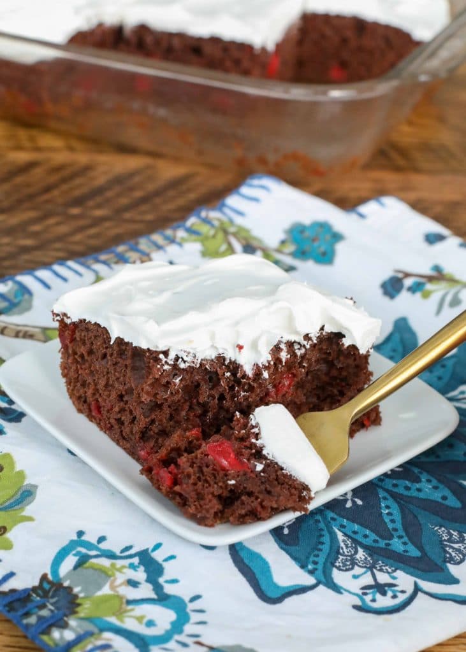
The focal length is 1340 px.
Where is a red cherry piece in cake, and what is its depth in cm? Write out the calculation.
Position in the image: (226, 456)
Endpoints: (208, 443), (248, 470)
Apparent span = √((248 − 208)² + (470 − 443)²) = 48 px
True span ≈ 1.3 cm
Distance from the camera = focal length × true span ÷ apparent span = 1340 × 1.3 ÷ 48 = 36.3 cm
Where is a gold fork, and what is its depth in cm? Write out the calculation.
Position in the image: (382, 387)
Endpoints: (313, 446), (465, 321)
Apparent span = √((465 − 313)² + (446 − 321)²) = 197 px
True span ≈ 5.8 cm
Distance from the camera = focal length × true span ÷ apparent span = 1340 × 5.8 ÷ 197 = 39.5 cm
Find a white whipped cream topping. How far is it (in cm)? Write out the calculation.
Position in the image: (215, 309)
Endpoints: (58, 301), (380, 322)
Apparent span = √((380 − 58)² + (322 − 301)²) = 323 px
True span ≈ 9.4 cm
Distance from the camera = focal length × true span ÷ apparent span = 1340 × 9.4 ÷ 323 = 39.0 cm
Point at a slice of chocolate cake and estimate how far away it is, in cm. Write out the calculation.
Position in the image: (208, 367)
Endpoints: (61, 369), (366, 361)
Apparent span = √((366 − 61)² + (369 − 361)²) = 305 px
True span ≈ 8.9 cm
Distance from the camera = focal length × true span ÷ apparent span = 1340 × 8.9 ÷ 305 = 39.1 cm
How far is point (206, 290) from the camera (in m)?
0.40
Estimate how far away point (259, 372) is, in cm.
38.3
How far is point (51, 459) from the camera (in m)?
0.39
